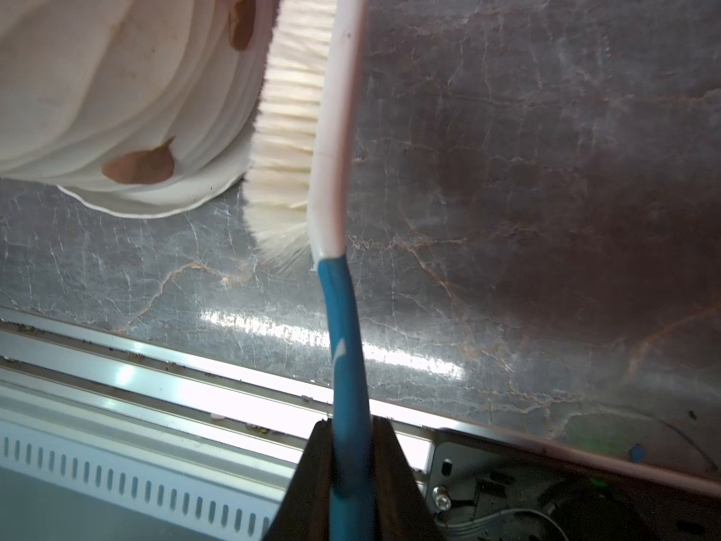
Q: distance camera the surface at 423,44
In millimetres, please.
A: 196
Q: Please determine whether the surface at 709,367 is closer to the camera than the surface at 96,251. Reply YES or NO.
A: YES
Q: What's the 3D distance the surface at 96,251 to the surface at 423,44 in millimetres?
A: 276
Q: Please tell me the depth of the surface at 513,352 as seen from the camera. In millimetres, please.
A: 205
